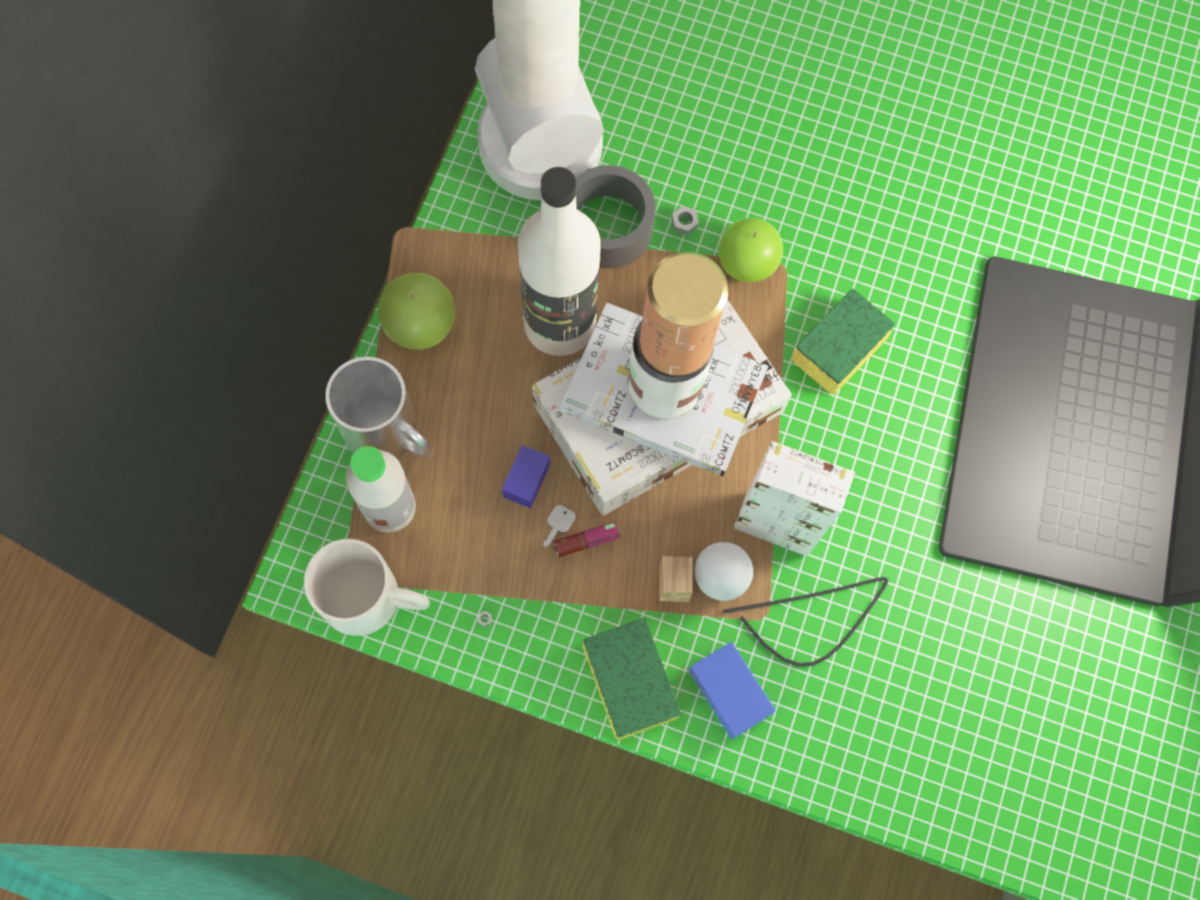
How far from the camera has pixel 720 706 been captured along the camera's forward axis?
4.150ft

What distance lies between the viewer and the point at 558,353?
54.72 inches

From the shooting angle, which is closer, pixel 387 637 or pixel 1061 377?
pixel 387 637

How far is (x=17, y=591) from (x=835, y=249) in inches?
59.98

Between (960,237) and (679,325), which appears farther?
(960,237)

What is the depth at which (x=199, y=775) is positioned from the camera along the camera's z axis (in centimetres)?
214.2

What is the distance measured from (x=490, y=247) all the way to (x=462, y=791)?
1.052m

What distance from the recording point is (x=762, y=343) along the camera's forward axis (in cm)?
140.6

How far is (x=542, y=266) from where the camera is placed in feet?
3.967

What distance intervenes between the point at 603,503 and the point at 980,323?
45.2 centimetres

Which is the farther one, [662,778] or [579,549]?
[662,778]

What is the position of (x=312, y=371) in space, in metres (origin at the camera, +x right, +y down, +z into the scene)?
(-0.471, -0.129, 2.184)

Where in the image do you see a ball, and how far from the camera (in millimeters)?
[723,571], 1274 millimeters

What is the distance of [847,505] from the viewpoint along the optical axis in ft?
4.447

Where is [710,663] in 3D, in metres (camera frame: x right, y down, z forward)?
(0.106, 0.204, 1.277)

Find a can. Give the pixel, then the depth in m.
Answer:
[682, 312], 1.083 m

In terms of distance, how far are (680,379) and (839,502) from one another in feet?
0.585

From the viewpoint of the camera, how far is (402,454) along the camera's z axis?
135.8 centimetres

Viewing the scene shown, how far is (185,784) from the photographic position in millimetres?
2138
